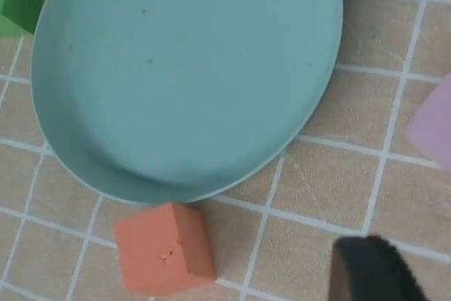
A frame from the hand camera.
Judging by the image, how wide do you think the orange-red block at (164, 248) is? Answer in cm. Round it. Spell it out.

Five centimetres.

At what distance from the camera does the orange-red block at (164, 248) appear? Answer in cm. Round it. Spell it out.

Thirty-seven centimetres.

